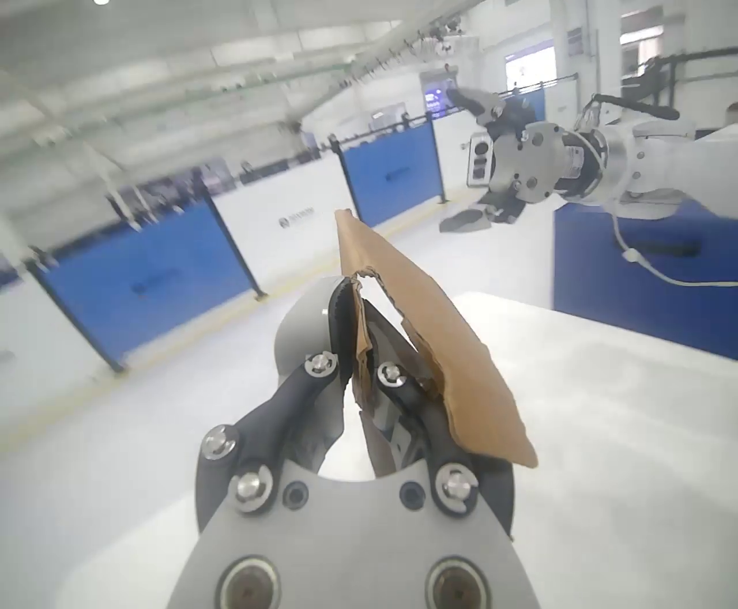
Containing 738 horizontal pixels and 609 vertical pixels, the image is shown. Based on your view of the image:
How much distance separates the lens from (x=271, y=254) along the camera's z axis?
10.059ft

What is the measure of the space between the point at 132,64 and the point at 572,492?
5859 mm

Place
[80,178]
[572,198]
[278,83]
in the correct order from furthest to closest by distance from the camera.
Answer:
[278,83] → [80,178] → [572,198]

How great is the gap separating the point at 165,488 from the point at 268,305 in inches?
70.76

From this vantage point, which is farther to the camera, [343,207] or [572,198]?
[343,207]

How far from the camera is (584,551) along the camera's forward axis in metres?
0.256

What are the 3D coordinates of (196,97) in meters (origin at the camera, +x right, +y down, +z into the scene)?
(-2.533, -3.242, 4.100)

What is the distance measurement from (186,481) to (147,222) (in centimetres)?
227.1

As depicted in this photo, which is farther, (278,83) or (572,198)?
(278,83)

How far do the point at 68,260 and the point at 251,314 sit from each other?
158.4 centimetres

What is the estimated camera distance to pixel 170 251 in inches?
100.62

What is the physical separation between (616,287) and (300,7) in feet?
19.135

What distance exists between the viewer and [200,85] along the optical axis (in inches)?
160.08

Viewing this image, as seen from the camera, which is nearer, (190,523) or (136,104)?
(190,523)

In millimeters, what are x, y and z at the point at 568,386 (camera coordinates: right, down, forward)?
(330, 128, 419)

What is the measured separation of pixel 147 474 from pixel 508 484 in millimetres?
2034

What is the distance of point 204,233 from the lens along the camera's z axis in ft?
8.720

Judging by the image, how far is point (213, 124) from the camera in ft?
14.266

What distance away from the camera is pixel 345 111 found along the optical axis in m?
5.006

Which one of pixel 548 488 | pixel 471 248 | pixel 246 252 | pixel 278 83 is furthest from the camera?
pixel 278 83

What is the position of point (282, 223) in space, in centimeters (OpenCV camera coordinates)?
(-83.4, -89.3, 302.5)

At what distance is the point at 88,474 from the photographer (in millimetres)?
1556

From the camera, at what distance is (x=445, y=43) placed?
16.064ft
